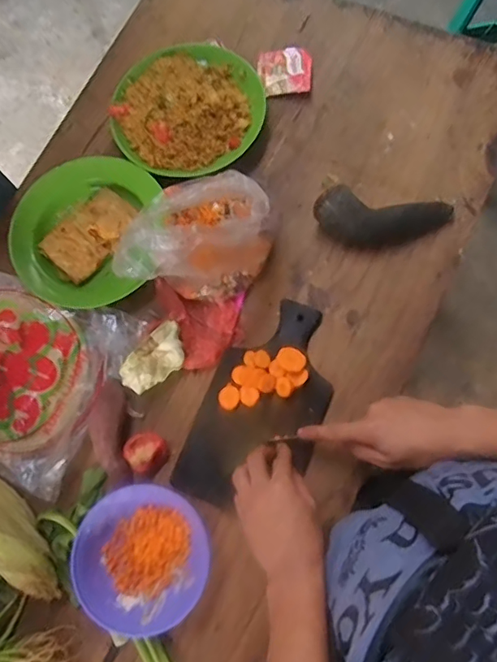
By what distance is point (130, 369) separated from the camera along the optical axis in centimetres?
63.0

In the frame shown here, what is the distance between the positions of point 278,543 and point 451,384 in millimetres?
1173

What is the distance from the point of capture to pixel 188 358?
2.226ft

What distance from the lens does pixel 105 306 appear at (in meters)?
0.694

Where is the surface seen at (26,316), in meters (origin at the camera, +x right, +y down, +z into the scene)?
(-0.296, -0.019, 0.696)

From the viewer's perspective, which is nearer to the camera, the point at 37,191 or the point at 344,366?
the point at 344,366

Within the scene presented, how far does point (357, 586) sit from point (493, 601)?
18.1cm

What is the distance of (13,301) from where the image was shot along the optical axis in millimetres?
695

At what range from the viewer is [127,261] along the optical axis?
567 mm

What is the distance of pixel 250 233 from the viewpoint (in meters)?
0.616

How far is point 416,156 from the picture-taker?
0.764 m

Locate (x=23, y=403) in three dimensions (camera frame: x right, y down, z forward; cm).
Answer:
(-29.3, 9.4, 68.0)

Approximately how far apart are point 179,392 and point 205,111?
395 mm

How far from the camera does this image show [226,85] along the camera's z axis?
0.770 m

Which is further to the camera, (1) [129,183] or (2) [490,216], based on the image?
(2) [490,216]

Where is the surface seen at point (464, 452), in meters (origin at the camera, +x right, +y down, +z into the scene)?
(0.205, 0.116, 0.505)

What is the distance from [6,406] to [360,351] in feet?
1.518

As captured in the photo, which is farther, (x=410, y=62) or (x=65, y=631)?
(x=410, y=62)

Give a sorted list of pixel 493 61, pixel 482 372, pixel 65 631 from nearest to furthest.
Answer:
pixel 65 631 → pixel 493 61 → pixel 482 372

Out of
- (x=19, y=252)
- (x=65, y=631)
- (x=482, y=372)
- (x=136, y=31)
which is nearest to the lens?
(x=65, y=631)

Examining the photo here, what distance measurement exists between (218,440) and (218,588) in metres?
0.167

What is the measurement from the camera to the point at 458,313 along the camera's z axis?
1.644 metres

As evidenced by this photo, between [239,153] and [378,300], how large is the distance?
0.287m
